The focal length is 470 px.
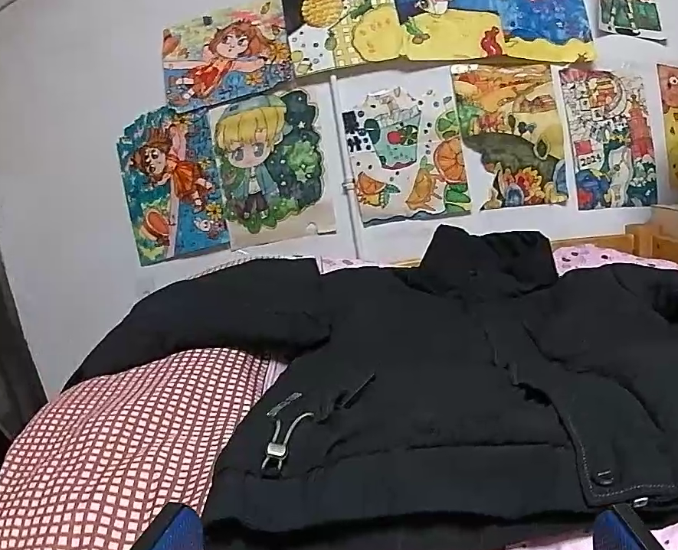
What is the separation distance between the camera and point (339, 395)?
325 millimetres

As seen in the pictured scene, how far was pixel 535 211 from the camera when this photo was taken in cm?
105.7

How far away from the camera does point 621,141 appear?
1.014 m

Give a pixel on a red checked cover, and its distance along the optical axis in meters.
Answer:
(115, 469), 0.299 meters

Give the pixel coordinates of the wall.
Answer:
[23,109]

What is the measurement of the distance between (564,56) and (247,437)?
3.694ft

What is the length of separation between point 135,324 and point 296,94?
0.674m

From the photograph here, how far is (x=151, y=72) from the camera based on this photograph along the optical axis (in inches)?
40.63

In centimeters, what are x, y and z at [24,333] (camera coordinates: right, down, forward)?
(-92.4, 11.7, 115.8)

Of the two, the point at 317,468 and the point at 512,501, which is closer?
the point at 512,501

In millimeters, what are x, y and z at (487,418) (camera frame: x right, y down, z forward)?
(87, 83, 257)

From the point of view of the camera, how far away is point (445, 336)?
0.560 m

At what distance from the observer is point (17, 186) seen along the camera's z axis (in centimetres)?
108.8

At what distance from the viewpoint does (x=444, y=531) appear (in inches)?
7.65

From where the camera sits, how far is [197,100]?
103.8 cm

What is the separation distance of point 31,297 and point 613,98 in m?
1.621

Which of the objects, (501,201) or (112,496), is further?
(501,201)

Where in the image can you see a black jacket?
(483, 392)

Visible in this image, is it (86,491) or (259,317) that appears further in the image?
(259,317)

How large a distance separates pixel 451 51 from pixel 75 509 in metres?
1.086
